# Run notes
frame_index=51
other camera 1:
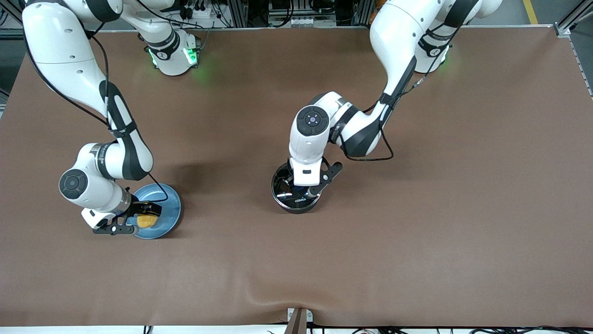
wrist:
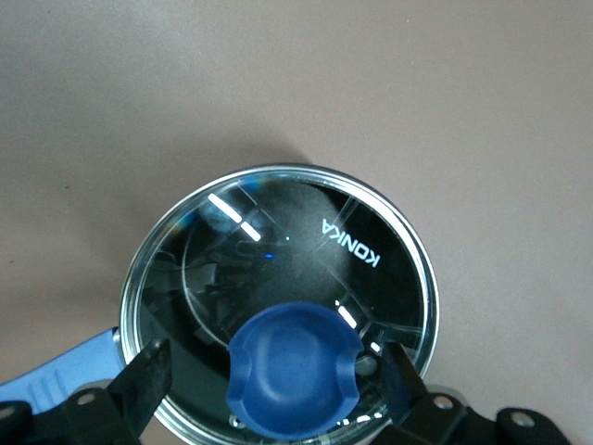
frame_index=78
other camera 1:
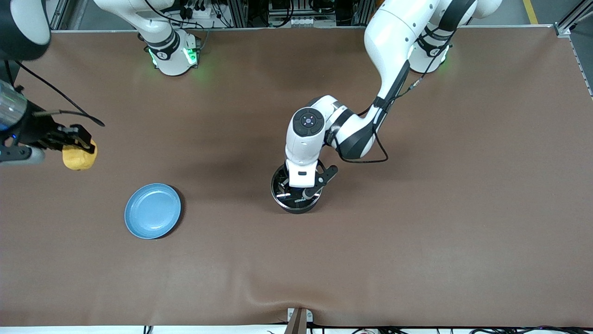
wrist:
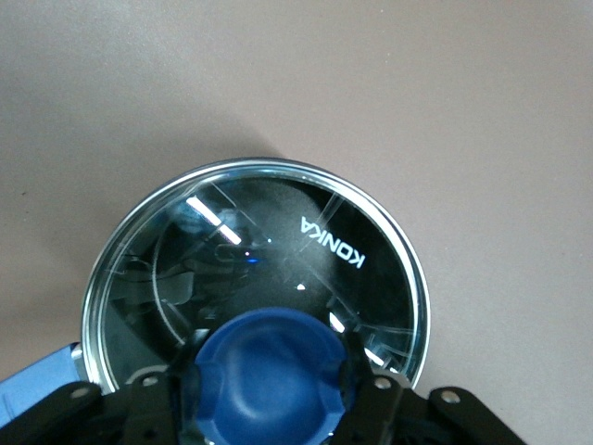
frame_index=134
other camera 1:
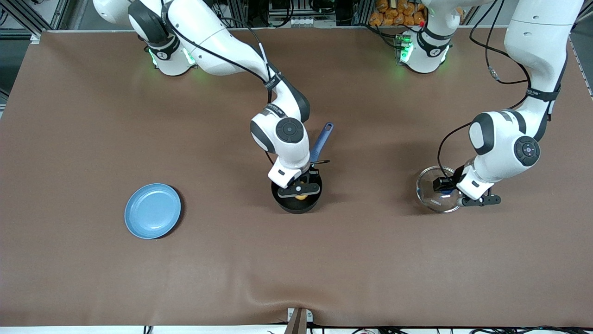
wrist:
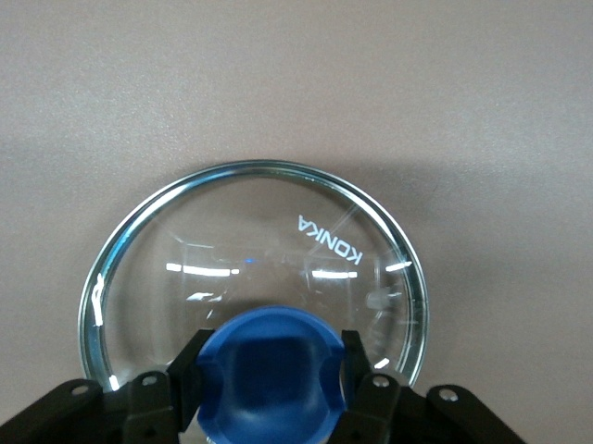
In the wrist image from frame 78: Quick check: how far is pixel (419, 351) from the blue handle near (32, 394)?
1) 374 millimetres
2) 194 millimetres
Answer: 2)
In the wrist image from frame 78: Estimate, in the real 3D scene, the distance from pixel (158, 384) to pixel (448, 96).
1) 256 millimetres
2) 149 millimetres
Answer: 1)
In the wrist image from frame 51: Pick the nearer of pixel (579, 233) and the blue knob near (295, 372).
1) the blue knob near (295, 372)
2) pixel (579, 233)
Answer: 1)
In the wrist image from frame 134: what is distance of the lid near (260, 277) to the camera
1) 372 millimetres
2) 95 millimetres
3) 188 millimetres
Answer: 3)
